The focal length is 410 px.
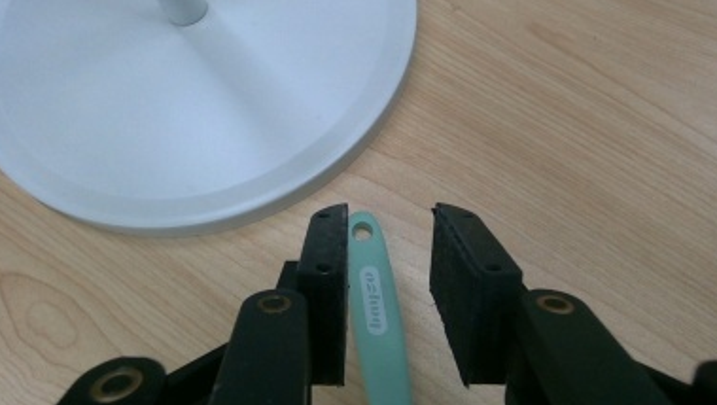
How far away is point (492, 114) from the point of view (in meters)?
0.178

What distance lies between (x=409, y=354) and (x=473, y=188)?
0.231ft

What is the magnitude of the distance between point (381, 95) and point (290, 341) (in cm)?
12.9

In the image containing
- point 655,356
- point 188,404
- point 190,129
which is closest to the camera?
point 188,404

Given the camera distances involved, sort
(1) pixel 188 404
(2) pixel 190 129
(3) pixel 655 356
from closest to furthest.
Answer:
(1) pixel 188 404
(3) pixel 655 356
(2) pixel 190 129

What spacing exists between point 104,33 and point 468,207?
0.596ft

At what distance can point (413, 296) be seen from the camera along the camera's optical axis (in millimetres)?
154

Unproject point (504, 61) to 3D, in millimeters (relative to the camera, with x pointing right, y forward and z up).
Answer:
(66, 187, 64)

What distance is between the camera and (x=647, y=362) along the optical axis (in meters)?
0.143

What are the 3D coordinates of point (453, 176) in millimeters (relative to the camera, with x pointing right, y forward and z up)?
(39, 170, 10)

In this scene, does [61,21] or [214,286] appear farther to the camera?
[61,21]

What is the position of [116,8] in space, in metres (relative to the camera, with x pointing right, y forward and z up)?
(-0.114, 0.193, 0.091)

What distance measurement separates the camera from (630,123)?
6.86 inches

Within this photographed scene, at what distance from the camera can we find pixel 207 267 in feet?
0.531

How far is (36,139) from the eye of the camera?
0.174 meters

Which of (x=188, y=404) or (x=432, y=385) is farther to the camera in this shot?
(x=432, y=385)

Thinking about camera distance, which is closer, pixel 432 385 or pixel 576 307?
pixel 576 307

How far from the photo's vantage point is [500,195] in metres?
0.166

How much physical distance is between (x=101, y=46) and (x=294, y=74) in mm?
92

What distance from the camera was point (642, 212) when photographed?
0.529 ft

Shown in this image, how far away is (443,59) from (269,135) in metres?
0.086

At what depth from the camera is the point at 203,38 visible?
0.186 metres

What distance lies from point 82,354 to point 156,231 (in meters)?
0.053
